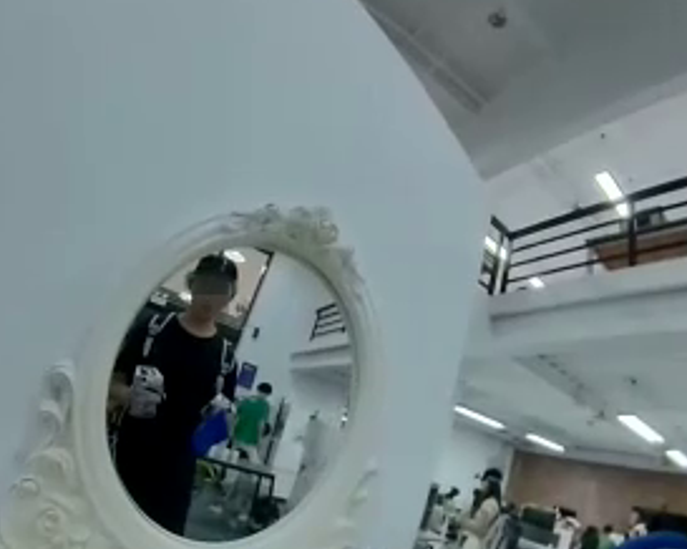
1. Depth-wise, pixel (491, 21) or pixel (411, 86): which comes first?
Pixel (411, 86).
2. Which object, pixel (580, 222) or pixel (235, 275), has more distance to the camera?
Pixel (580, 222).
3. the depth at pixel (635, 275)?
Around 230.1 centimeters.
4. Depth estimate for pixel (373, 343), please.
Around 77.2 centimeters.
